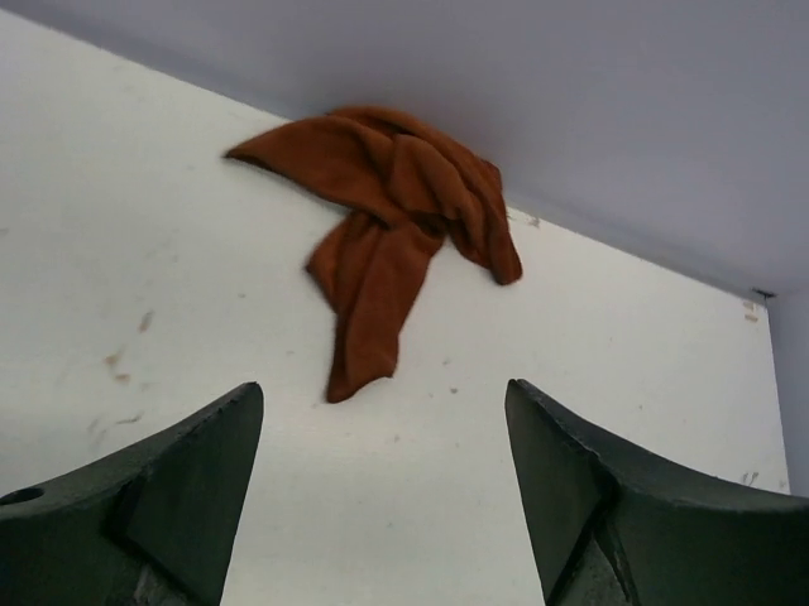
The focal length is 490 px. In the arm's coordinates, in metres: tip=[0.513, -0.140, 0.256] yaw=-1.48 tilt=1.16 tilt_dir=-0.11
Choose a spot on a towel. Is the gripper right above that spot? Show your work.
Towel: pixel (413, 188)
Going straight down, the gripper lands at: (254, 421)
Error right in the picture ≈ 0.103 m
Error up in the picture ≈ 0.188 m
Picture right, in the arm's axes = (cos(yaw), sin(yaw)) = (cos(-1.48), sin(-1.48)) = (0.091, -0.996)
Picture up, in the arm's axes = (-sin(yaw), cos(yaw)) = (0.996, 0.091)
Move = error right · picture right + error up · picture up = 0.103 · (0.091, -0.996) + 0.188 · (0.996, 0.091) = (0.197, -0.085) m
Target = tip + move = (0.513, -0.140) + (0.197, -0.085) = (0.710, -0.225) m
Distance to move = √(0.197² + (-0.085)²) = 0.215 m
Lined up (within 0.02 m)? 0.215 ≥ 0.02, so no
